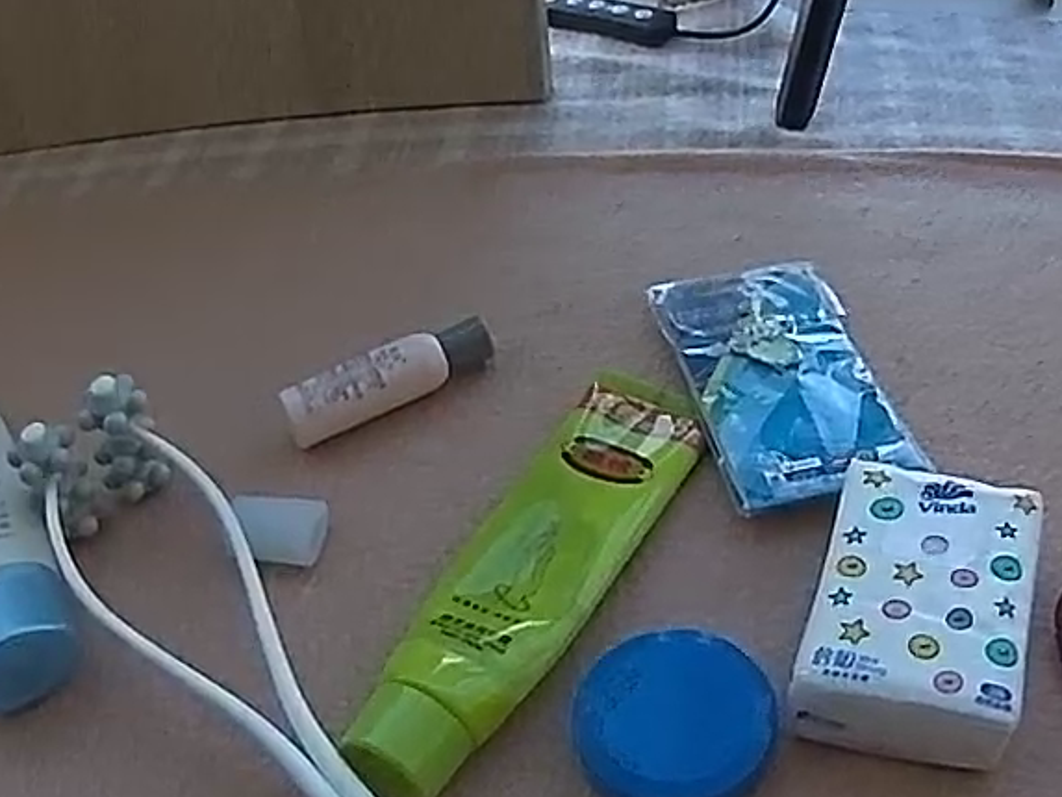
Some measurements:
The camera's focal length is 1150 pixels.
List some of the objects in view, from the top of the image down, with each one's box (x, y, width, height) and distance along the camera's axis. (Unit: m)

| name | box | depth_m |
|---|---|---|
| blue plastic packet | [647, 263, 285, 252] | 0.350 |
| small white bottle | [280, 317, 213, 132] | 0.357 |
| cardboard box | [788, 465, 254, 304] | 0.266 |

